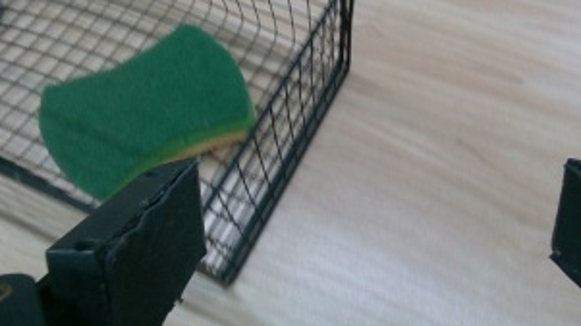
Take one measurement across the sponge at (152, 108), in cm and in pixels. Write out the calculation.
Real size ≈ 11.1 cm
Edge pixels: (50, 153), (239, 70)
Size in pixels = √((239 - 50)² + (153 - 70)²) = 206 px
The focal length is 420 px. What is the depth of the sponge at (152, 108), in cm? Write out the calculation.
Distance from the camera = focal length · real size / size in pixels = 420 · 11.1 / 206 = 22.6 cm
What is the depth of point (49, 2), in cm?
28.0
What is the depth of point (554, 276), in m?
0.20
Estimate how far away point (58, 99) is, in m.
0.24
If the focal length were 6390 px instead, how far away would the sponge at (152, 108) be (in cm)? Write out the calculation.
Distance from the camera = focal length · real size / size in pixels = 6390 · 11.1 / 206 = 344.3 cm
